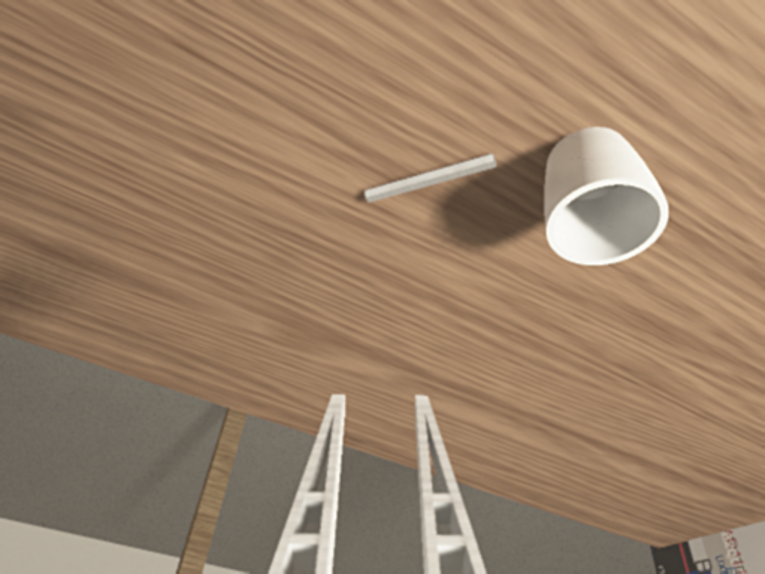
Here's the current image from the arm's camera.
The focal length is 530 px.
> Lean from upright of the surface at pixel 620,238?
About 4 deg
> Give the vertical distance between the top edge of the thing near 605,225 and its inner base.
About 4.0 cm
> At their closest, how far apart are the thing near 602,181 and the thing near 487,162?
About 2.5 cm
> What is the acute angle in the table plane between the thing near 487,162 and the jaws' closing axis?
About 23 deg
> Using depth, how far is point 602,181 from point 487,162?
About 6.3 cm
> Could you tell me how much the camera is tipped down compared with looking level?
About 42 deg
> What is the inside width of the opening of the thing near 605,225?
About 4.5 cm
